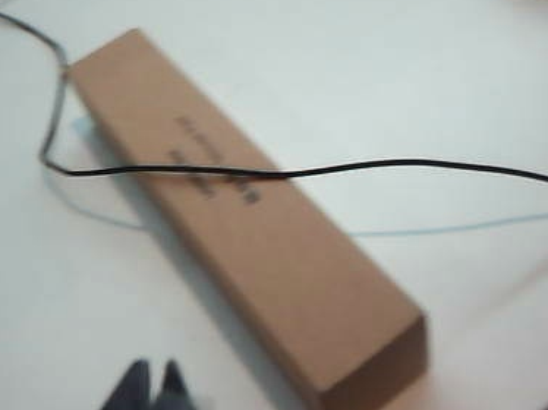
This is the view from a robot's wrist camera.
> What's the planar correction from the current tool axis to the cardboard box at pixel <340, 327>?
Right: 6.6 cm and down: 16.5 cm
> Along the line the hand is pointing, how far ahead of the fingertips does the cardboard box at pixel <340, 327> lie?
~17.0 cm
